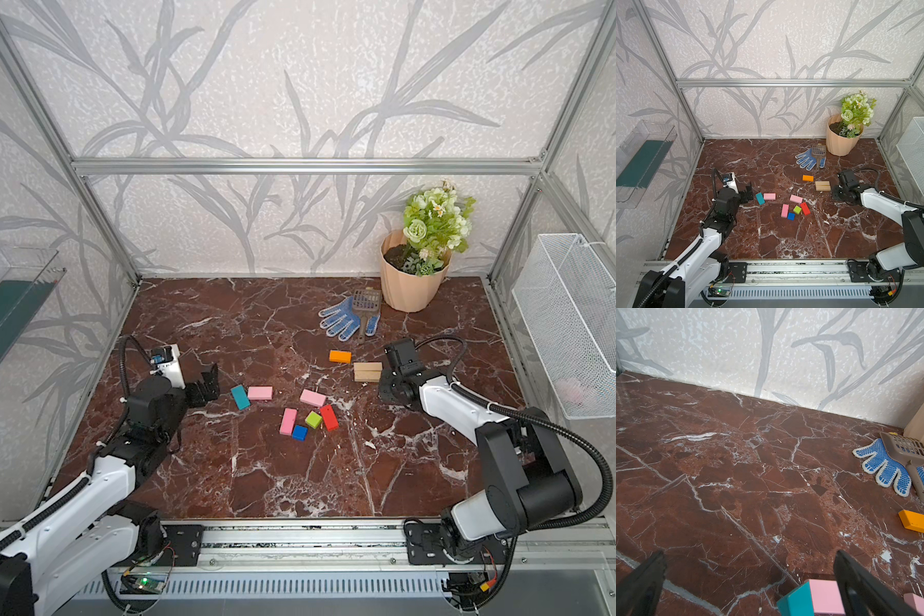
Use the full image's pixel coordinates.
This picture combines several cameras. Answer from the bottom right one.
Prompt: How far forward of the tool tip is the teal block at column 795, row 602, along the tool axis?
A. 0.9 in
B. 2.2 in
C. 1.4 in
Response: C

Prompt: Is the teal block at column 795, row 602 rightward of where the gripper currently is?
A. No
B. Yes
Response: B

